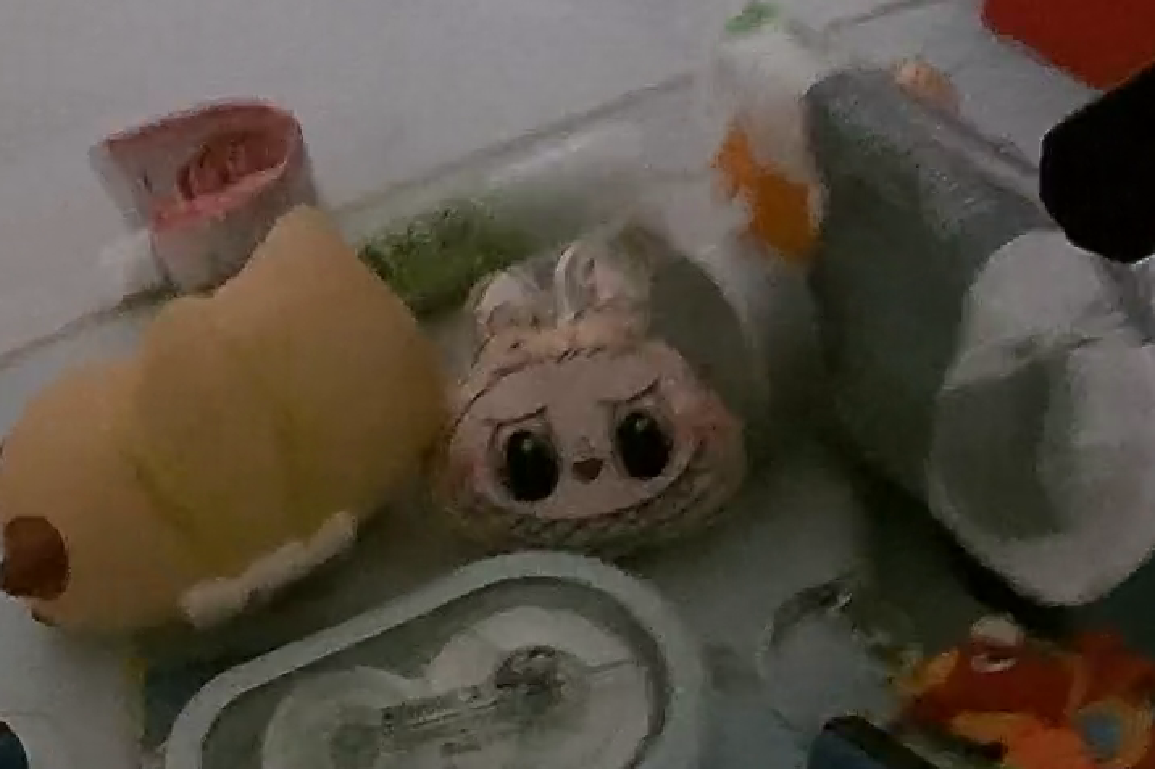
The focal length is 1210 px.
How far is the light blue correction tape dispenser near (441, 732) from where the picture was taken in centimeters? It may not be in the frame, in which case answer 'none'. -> 17 centimetres
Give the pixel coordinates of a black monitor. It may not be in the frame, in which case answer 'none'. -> none
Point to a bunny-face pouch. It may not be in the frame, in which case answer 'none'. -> (594, 431)
